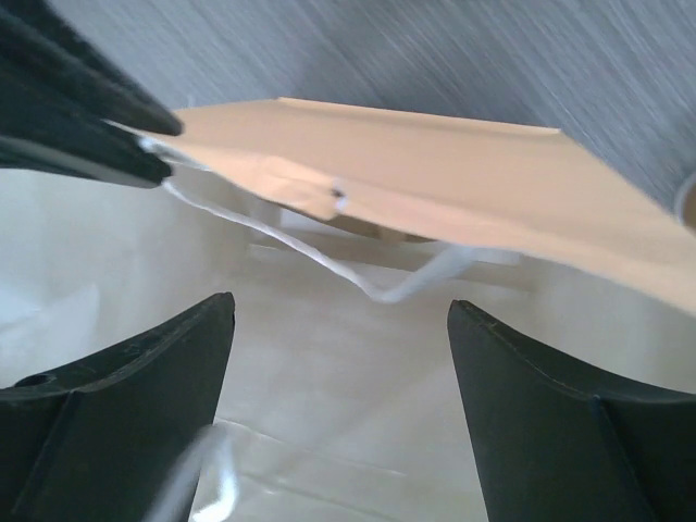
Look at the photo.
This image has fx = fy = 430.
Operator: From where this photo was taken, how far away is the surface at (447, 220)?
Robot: Approx. 0.085 m
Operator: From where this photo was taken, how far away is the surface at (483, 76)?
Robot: Approx. 0.337 m
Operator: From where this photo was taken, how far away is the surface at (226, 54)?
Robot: Approx. 0.354 m
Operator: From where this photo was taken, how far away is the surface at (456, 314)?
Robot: Approx. 0.145 m
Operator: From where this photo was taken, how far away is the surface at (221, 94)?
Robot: Approx. 0.362 m
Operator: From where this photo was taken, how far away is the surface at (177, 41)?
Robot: Approx. 0.355 m
